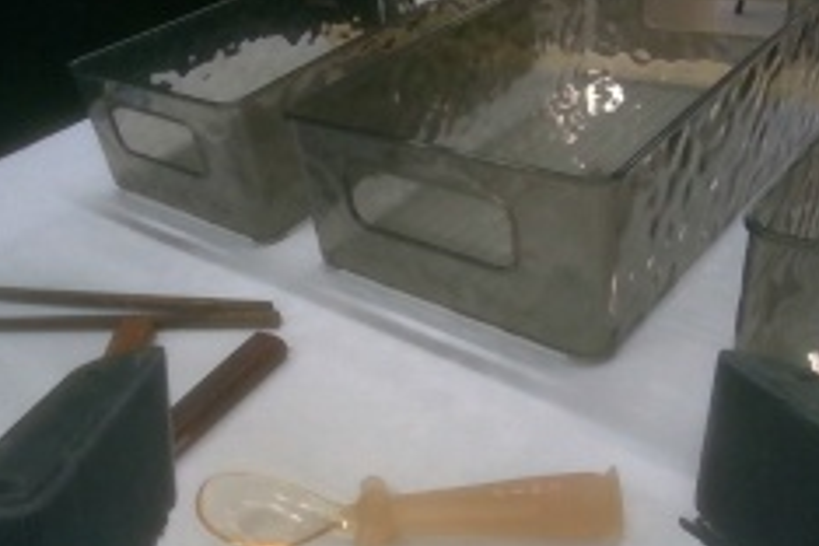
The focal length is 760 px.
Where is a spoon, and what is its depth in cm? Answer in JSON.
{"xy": [267, 516], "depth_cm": 25.3}
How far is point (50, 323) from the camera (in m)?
0.366
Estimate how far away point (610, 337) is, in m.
0.278
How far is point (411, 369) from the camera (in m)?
0.299
